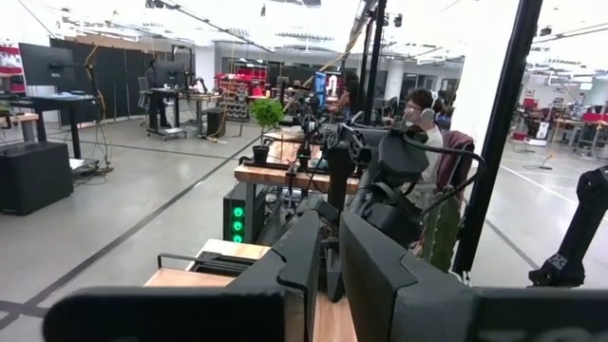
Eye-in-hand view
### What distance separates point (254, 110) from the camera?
2.085 metres or so.

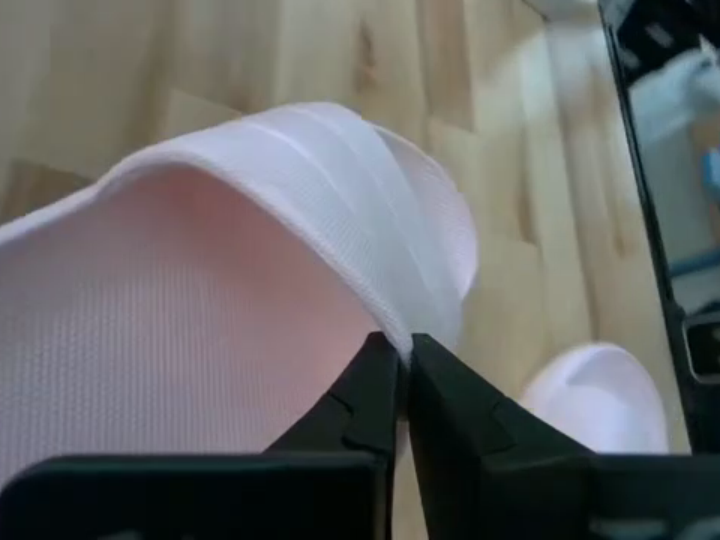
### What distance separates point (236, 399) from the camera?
0.144 metres or so.

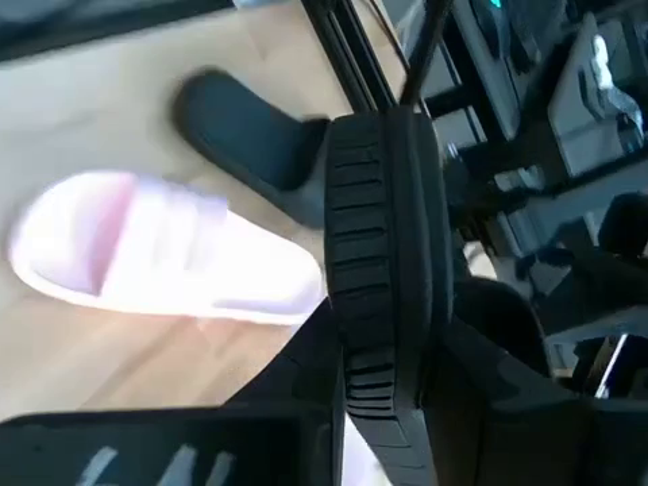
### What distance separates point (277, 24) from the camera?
0.499 metres or so.

